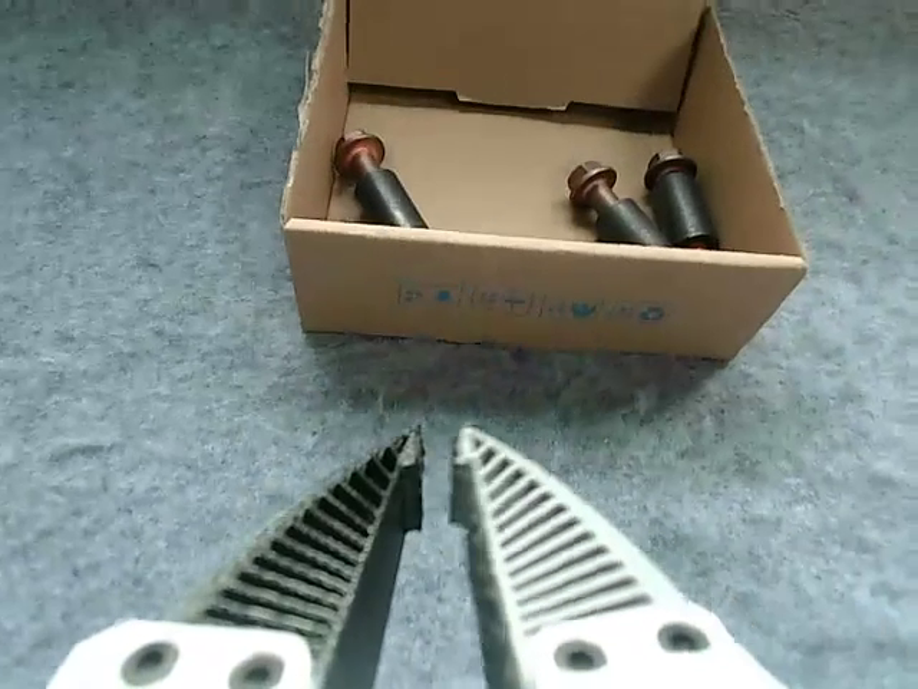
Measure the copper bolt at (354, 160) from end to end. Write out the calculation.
Real size ~ 1.9 cm
Edges: (346, 178), (369, 133)
Size in pixels = sqrt((369 - 346)**2 + (178 - 133)**2) = 51 px
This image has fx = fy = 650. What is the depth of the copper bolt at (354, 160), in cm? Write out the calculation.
Depth = focal length * real size / size in pixels = 650 * 1.9 / 51 = 24.2 cm
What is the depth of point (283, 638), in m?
0.075
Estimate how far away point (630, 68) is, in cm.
28.0
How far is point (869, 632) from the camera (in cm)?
17.9
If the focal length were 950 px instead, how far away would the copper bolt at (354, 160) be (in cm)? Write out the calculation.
Depth = focal length * real size / size in pixels = 950 * 1.9 / 51 = 35.4 cm
